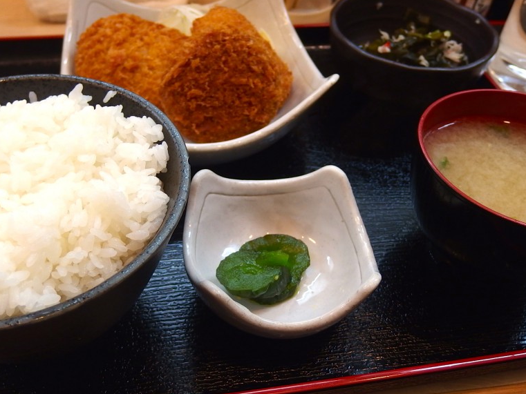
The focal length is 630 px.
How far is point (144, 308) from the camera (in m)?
0.332
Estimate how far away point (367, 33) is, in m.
0.475
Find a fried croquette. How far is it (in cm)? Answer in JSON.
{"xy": [224, 79], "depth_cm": 38.7}
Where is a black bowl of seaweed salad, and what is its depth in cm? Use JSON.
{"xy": [409, 46], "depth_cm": 45.1}
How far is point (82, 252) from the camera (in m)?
0.276
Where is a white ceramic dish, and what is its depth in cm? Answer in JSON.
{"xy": [260, 14], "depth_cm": 47.9}
